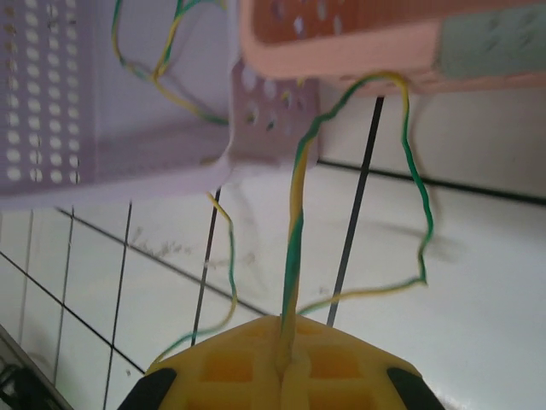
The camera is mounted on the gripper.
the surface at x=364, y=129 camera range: 0.18 metres
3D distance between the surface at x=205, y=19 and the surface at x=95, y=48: 0.15 metres
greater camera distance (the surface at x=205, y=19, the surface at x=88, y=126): the surface at x=88, y=126
